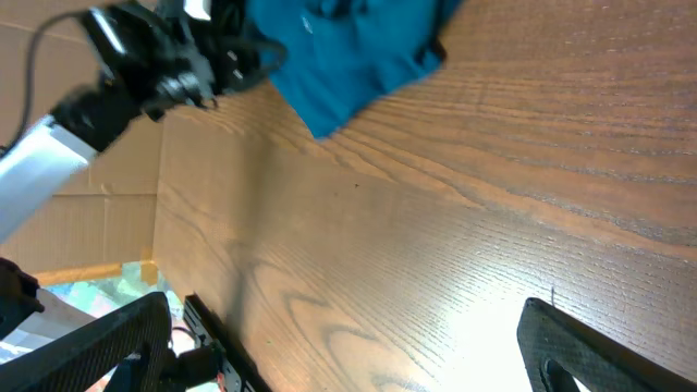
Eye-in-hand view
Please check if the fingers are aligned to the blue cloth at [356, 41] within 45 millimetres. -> No
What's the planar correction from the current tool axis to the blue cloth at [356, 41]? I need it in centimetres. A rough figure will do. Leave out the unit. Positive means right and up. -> (1, 6)
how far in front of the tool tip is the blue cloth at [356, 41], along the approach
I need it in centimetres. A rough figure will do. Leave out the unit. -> 34
